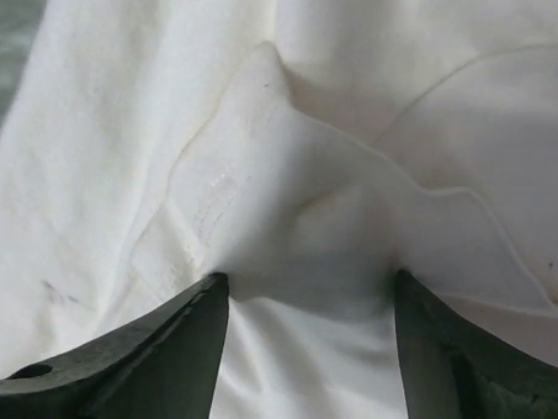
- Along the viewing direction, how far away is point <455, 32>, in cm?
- 10.7 cm.
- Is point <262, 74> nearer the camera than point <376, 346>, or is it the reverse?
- Point <262, 74>.
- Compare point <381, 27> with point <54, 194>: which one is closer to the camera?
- Point <381, 27>.
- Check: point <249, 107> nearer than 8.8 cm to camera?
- No.
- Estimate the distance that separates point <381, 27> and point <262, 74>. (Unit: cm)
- 3.2 cm.
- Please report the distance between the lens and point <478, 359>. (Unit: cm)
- 7.8 cm.
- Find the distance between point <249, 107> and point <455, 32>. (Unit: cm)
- 5.5 cm.
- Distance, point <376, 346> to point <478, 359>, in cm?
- 7.2 cm.
